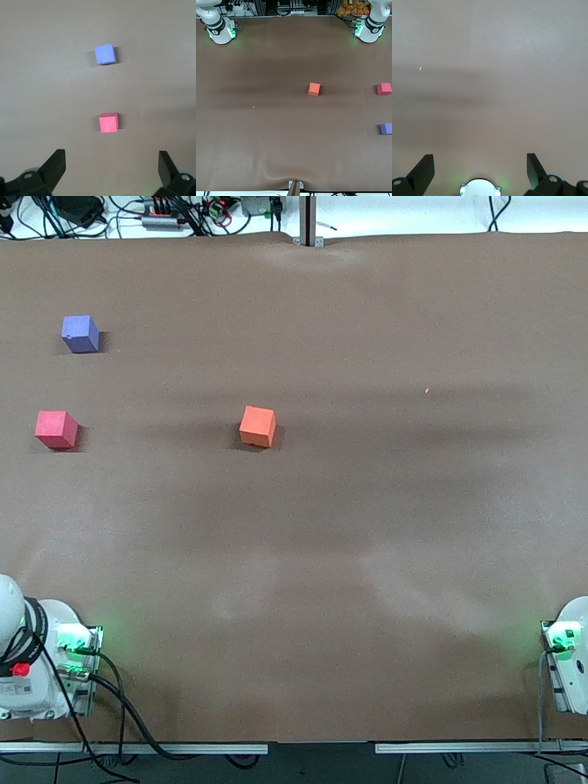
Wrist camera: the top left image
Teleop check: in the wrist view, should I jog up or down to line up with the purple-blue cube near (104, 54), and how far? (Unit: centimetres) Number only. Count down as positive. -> -18.1
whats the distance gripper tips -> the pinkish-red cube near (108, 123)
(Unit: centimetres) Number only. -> 41.1
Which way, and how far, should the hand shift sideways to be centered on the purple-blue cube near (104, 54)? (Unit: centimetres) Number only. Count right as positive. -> -5.0
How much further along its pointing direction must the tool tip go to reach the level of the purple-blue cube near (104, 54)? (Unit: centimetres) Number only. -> 39.2
